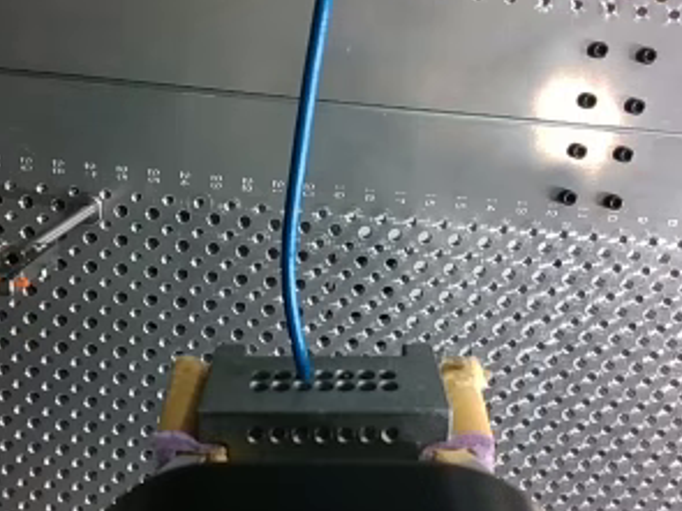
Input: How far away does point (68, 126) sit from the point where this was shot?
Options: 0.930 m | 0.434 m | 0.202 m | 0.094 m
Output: 0.434 m
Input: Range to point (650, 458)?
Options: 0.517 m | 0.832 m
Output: 0.517 m
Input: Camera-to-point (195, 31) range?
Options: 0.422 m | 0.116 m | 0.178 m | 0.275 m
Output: 0.422 m
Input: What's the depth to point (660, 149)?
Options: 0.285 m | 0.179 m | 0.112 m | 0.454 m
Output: 0.454 m
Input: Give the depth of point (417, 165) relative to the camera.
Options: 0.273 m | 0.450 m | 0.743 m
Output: 0.450 m
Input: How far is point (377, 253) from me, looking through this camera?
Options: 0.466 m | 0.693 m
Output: 0.466 m
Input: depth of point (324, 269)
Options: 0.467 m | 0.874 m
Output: 0.467 m
